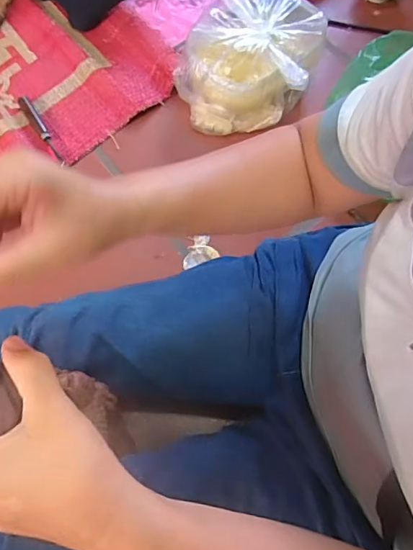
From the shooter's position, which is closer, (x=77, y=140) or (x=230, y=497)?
(x=230, y=497)

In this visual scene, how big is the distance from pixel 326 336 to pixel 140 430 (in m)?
0.325

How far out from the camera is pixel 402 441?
29.8 centimetres

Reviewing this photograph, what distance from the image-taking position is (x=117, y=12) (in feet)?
2.716

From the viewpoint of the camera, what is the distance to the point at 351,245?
0.480m

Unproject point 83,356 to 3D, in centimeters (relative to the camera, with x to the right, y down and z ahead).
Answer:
(-13.5, 8.4, 48.5)

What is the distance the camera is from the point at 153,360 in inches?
19.77

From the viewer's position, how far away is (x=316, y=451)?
45.3 centimetres

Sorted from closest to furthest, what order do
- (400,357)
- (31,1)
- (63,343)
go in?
(400,357), (63,343), (31,1)

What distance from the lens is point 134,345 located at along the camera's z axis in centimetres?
49.7

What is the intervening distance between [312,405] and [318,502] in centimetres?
7.7

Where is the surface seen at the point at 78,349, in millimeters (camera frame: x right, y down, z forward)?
(-142, 77, 488)

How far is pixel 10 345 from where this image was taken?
10.55 inches

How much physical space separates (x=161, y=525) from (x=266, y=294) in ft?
0.929

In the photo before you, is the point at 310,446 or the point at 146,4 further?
the point at 146,4

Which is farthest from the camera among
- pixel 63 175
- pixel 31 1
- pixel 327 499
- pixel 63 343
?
pixel 31 1

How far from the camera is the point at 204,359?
0.510 m

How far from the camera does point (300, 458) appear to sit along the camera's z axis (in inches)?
17.92

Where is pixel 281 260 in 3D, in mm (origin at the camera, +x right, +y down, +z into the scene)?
(82, -20, 519)

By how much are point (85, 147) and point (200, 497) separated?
586mm

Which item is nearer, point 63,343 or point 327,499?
point 327,499

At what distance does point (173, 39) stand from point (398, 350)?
29.88 inches

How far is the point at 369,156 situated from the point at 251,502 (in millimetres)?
318
